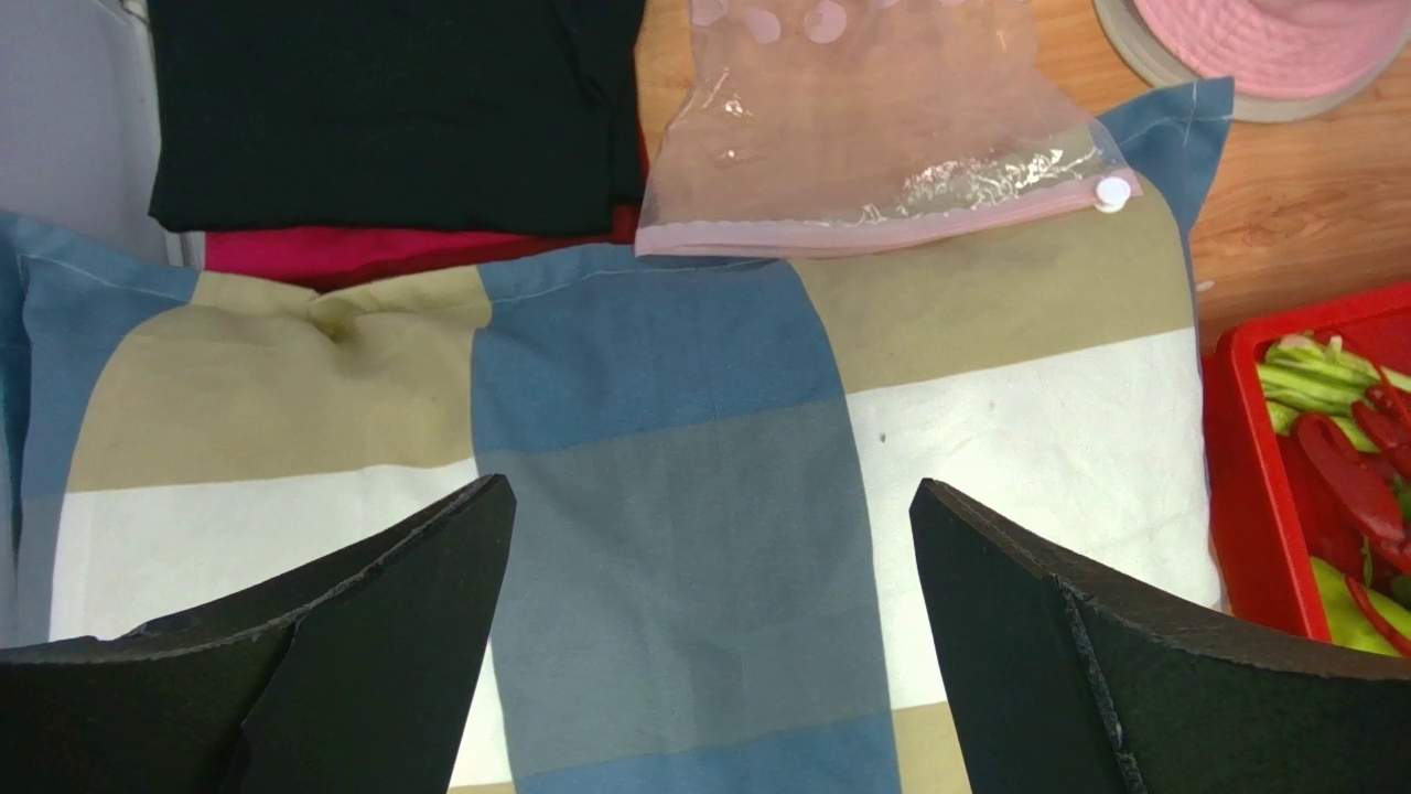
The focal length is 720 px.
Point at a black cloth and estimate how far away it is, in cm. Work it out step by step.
Pixel: (381, 99)
Edges: (160, 118), (636, 118)
Size in pixels = 636 - 160 = 476 px
Physical size ≈ 28.8 cm
Distance from the camera = focal length · physical size / size in pixels = 720 · 28.8 / 476 = 43.6 cm
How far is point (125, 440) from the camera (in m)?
0.326
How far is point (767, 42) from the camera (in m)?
0.479
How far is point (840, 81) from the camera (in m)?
0.475
